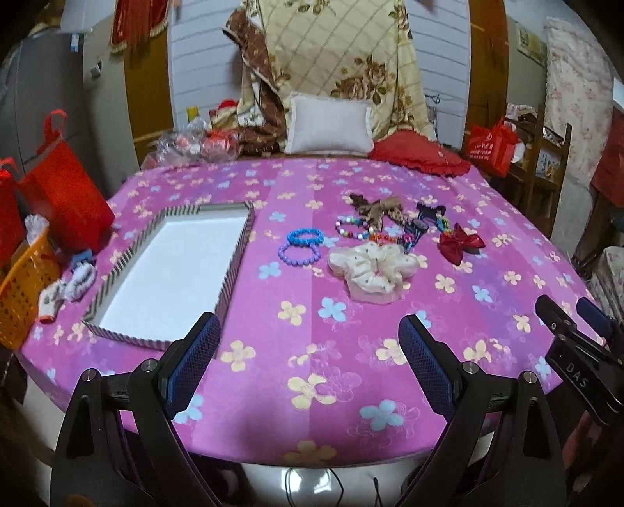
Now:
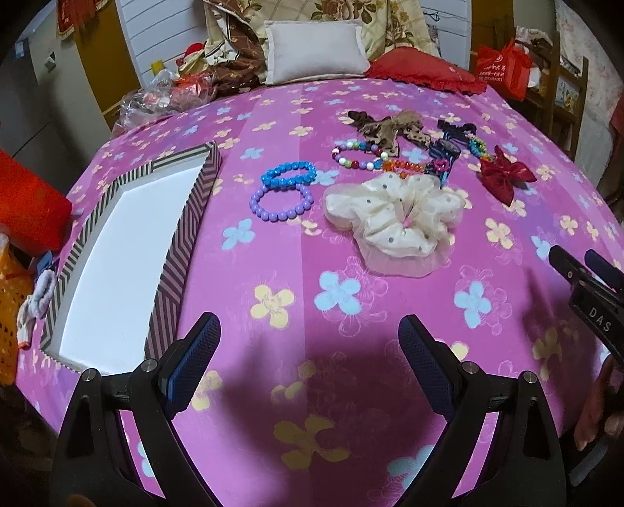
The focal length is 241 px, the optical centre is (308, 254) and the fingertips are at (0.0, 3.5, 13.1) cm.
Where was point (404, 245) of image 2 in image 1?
[374, 285]
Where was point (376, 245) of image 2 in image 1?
[357, 284]
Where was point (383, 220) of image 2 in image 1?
[363, 269]
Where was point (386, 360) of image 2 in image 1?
[358, 346]
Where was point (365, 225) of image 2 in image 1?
[352, 271]
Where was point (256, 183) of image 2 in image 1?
[281, 238]
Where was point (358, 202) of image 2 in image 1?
[350, 258]
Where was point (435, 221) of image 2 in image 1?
[394, 271]
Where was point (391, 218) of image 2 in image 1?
[368, 268]
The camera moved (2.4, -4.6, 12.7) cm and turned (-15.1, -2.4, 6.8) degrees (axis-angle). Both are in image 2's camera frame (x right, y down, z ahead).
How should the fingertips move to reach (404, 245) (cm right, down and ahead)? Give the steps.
In image 1: (374, 285)
Lens distortion: small
Without the rotation = (374, 285) rotated by (15.1, 2.4, -6.8) degrees = (385, 212)
Disparity in y = 212 − 245 = -33 px
Pixels from centre = 212 − 254 = -42 px
Depth = (focal length × move down − pixels from centre × move ahead) ÷ disparity = (241 × (-4.6) − (-42) × 12.7) ÷ (-33) = (-1108.6 − (-533.4)) ÷ (-33) = -575.2 ÷ (-33) = 17.4 cm
Right of the camera ≈ 7.4 cm
Down from the camera ≈ -0.7 cm
From the fingertips = (right, down, depth) − fingertips = (7.4, -0.7, 17.4) − (0.0, 3.5, 13.1) = (7.4, -4.2, 4.3) cm
Would the fingertips close on that exact spot? no
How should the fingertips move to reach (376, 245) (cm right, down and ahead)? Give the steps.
In image 1: (357, 284)
Lens distortion: small
Without the rotation = (357, 284) rotated by (15.1, 2.4, -6.8) degrees = (367, 213)
Disparity in y = 213 − 245 = -32 px
Pixels from centre = 213 − 254 = -41 px
Depth = (focal length × move down − pixels from centre × move ahead) ÷ disparity = (241 × (-4.6) − (-41) × 12.7) ÷ (-32) = (-1108.6 − (-520.7)) ÷ (-32) = -587.9 ÷ (-32) = 18.4 cm
Right of the camera = (x − centre x) × depth ÷ focal length = (376 − 308) × 18.4 ÷ 241 = 5.2 cm
Down from the camera = (y − centre y) × depth ÷ focal length = (245 − 254) × 18.4 ÷ 241 = -0.7 cm
From the fingertips = (right, down, depth) − fingertips = (5.2, -0.7, 18.4) − (0.0, 3.5, 13.1) = (5.2, -4.2, 5.3) cm
Would the fingertips close on that exact spot? no
